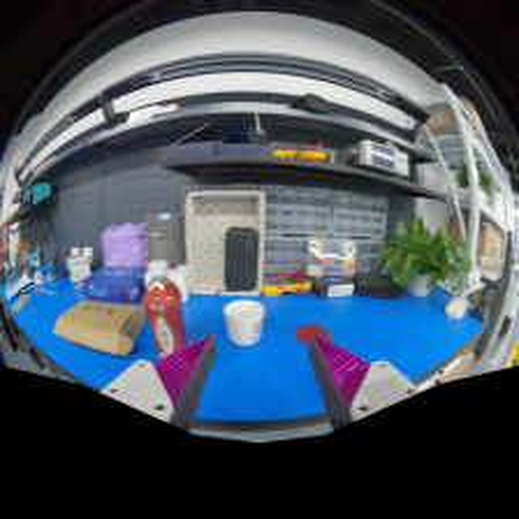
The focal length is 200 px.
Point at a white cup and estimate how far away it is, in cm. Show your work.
Pixel: (244, 323)
Endpoints: (225, 323), (262, 323)
Apparent size = 262 - 225 = 37 px
Real size: about 8.0 cm
Depth = focal length * real size / apparent size = 200 * 8.0 / 37 = 43.2 cm
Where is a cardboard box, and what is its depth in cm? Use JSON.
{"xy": [98, 327], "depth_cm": 31.7}
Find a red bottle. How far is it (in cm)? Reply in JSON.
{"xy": [163, 311], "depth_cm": 27.6}
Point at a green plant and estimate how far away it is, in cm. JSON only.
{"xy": [422, 251], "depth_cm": 57.4}
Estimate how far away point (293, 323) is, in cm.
53.8
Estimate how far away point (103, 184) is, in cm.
79.4
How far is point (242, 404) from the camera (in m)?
0.272
